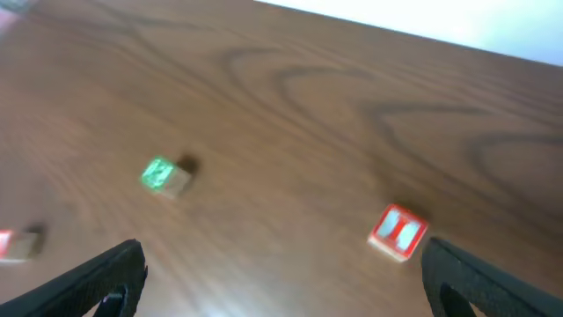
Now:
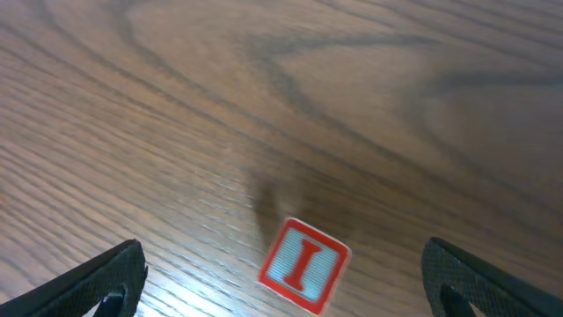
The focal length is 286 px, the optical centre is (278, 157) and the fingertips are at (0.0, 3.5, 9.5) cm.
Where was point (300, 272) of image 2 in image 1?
[396, 233]
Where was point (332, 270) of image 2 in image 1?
[416, 235]
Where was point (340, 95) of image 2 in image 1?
[422, 140]
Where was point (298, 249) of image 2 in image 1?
[396, 221]
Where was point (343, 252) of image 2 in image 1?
[423, 225]
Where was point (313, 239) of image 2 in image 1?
[405, 217]
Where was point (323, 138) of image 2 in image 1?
[409, 165]
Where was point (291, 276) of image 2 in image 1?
[391, 235]
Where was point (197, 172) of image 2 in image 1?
[327, 177]
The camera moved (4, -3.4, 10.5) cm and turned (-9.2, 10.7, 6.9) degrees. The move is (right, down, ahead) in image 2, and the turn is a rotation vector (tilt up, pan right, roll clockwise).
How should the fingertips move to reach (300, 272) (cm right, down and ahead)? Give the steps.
Same point in image 1: (396, 233)
Lens distortion: small
With the camera's turn undone = (396, 233) rotated by (9.2, -10.7, -6.9) degrees = (340, 172)
Disparity in y = 172 - 272 = -100 px
Pixels from centre = 172 - 157 = 15 px
Depth = (focal length × move down - pixels from centre × move ahead) / disparity = (286 × (-3.4) - 15 × 10.5) / (-100) = (-972.4 - 157.5) / (-100) = -1129.9 / (-100) = 11.3 cm
Right of the camera = (x - centre x) × depth / focal length = (300 - 278) × 11.3 / 286 = 0.9 cm
Down from the camera = (y - centre y) × depth / focal length = (272 - 157) × 11.3 / 286 = 4.5 cm
From the fingertips = (right, down, depth) - fingertips = (0.9, 4.5, 11.3) - (0.0, 3.5, 9.5) = (0.9, 1.0, 1.8) cm
Between the fingers? maybe
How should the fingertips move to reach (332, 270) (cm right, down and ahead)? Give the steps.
Same point in image 1: (416, 235)
Lens distortion: small
With the camera's turn undone = (416, 235) rotated by (9.2, -10.7, -6.9) degrees = (357, 171)
Disparity in y = 171 - 270 = -99 px
Pixels from centre = 171 - 157 = 14 px
Depth = (focal length × move down - pixels from centre × move ahead) / disparity = (286 × (-3.4) - 14 × 10.5) / (-99) = (-972.4 - 147) / (-99) = -1119.4 / (-99) = 11.3 cm
Right of the camera = (x - centre x) × depth / focal length = (332 - 278) × 11.3 / 286 = 2.1 cm
Down from the camera = (y - centre y) × depth / focal length = (270 - 157) × 11.3 / 286 = 4.5 cm
From the fingertips = (right, down, depth) - fingertips = (2.1, 4.5, 11.3) - (0.0, 3.5, 9.5) = (2.1, 1.0, 1.8) cm
Between the fingers? maybe
